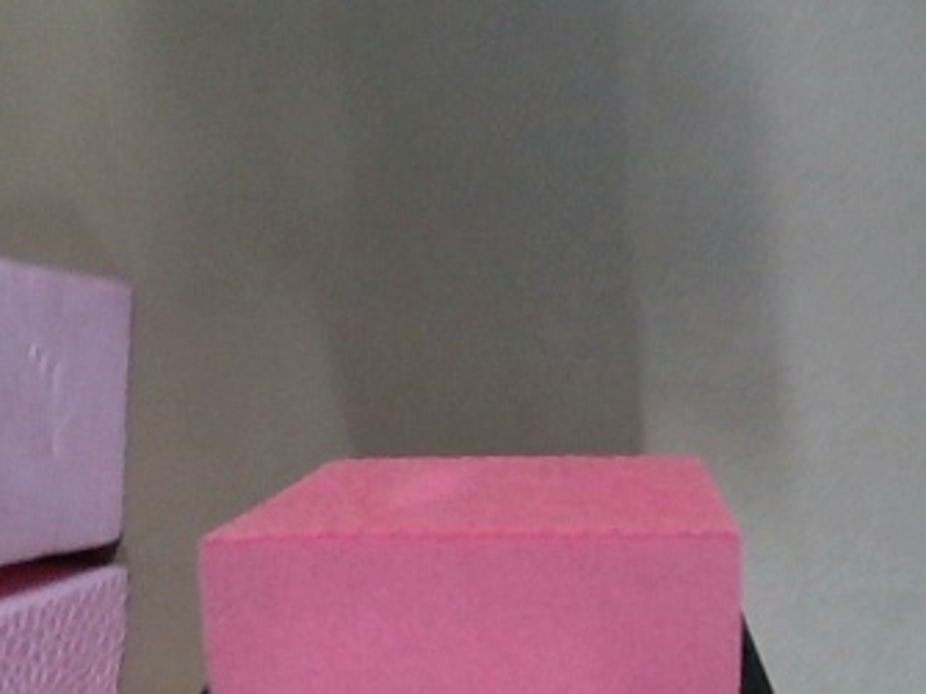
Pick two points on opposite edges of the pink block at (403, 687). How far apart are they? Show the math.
Physical span ≈ 5.8 cm
Endpoints: (211, 687), (736, 687)
Span in the image = 736 - 211 = 525 px
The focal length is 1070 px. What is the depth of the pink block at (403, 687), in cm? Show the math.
Depth = focal length × physical span / span in the image = 1070 × 5.8 / 525 = 11.8 cm
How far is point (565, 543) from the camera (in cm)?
11.5
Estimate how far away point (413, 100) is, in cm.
25.3
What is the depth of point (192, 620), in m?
0.243
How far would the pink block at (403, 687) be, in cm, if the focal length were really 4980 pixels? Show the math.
Depth = focal length × physical span / span in the image = 4980 × 5.8 / 525 = 55.0 cm
